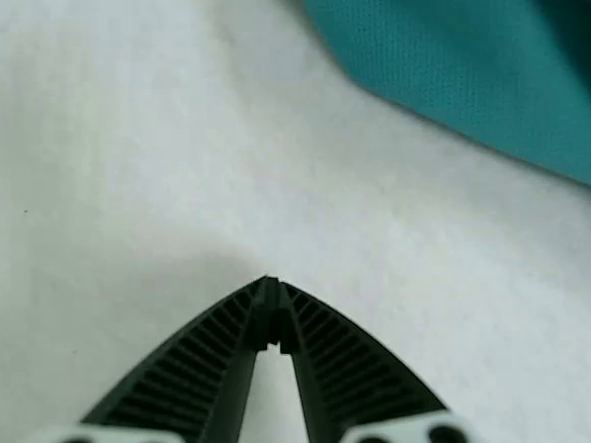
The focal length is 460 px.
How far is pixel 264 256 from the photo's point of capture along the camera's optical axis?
147 millimetres

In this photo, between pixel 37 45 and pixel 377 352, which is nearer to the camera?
pixel 377 352

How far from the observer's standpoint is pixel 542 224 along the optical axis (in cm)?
14.4

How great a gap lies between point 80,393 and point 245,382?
0.068 metres

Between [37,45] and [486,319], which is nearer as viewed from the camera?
[486,319]

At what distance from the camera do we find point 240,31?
6.31 inches

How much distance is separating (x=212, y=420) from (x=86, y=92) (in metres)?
0.126

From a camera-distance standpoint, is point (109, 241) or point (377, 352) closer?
point (377, 352)

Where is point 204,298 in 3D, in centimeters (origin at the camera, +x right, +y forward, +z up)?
(-2.9, 14.5, -2.5)

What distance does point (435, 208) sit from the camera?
14.6 cm

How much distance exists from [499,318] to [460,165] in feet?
0.162

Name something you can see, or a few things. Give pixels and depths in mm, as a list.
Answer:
- teal shirt [484,75]: 147 mm

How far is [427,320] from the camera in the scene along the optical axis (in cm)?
14.1

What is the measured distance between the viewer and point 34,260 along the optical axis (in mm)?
150

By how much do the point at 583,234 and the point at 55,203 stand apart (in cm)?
17.0

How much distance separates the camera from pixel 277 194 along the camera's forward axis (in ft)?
0.492

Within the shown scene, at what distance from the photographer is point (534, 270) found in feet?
0.464

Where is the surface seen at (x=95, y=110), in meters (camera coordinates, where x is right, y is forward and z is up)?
(-0.068, 0.158, 0.038)
